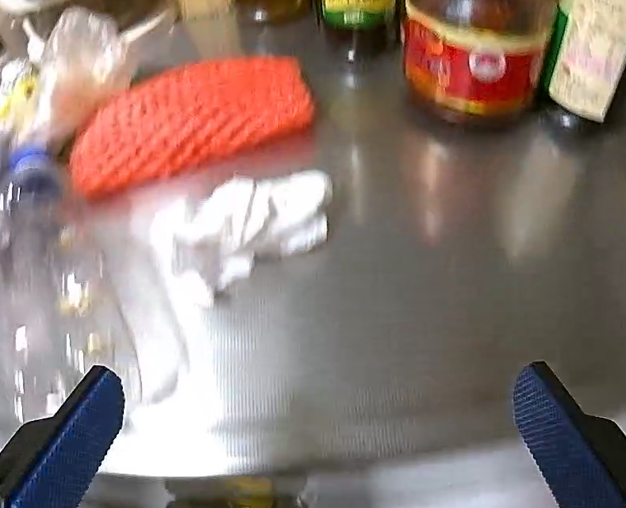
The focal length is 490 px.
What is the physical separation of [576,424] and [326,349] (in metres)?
0.137

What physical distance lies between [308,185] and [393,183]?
5.6 cm

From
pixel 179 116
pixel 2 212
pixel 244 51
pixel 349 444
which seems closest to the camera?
pixel 349 444

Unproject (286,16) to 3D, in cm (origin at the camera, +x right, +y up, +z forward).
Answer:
(-2.1, 18.7, 35.2)

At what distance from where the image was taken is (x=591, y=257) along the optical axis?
0.219 metres

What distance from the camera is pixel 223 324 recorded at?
0.220 metres

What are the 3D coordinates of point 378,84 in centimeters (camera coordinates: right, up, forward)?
(4.3, 11.1, 30.5)

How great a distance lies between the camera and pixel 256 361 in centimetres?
20.8

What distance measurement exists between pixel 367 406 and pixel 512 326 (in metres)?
0.074

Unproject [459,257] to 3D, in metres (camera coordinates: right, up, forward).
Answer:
(0.070, -0.002, 0.228)

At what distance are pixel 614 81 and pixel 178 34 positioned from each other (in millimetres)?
328

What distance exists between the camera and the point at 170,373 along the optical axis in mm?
207

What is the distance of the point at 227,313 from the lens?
0.729 feet

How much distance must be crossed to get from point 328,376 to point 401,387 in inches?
1.22

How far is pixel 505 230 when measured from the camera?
9.18 inches

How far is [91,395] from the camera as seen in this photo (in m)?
0.094

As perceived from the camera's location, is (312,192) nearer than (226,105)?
Yes

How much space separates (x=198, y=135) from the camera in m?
0.262

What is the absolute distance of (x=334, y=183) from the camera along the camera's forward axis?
0.261 metres

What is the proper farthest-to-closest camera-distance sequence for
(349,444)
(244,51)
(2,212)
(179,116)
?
(244,51) > (179,116) > (2,212) > (349,444)

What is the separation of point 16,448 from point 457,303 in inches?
7.31

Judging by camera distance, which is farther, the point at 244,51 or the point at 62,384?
the point at 244,51
